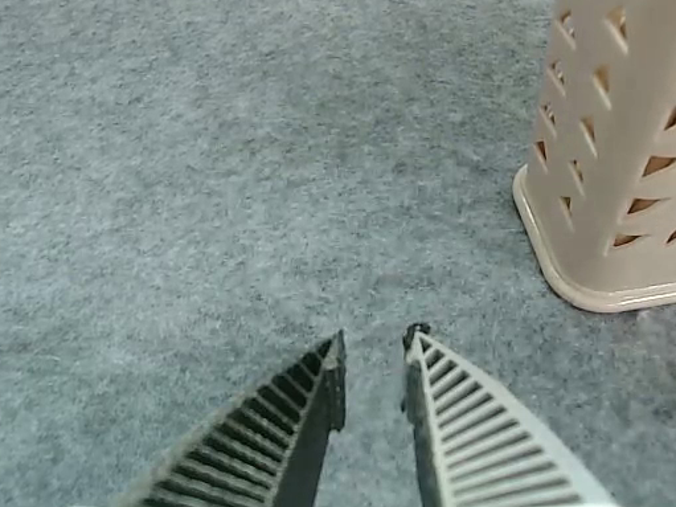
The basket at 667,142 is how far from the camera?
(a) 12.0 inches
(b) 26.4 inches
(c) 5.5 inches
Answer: c
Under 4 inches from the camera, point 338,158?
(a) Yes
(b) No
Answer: b
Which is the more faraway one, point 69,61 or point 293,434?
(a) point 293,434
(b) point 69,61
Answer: b
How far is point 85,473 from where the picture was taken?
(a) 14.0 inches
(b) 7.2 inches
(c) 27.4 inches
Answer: b
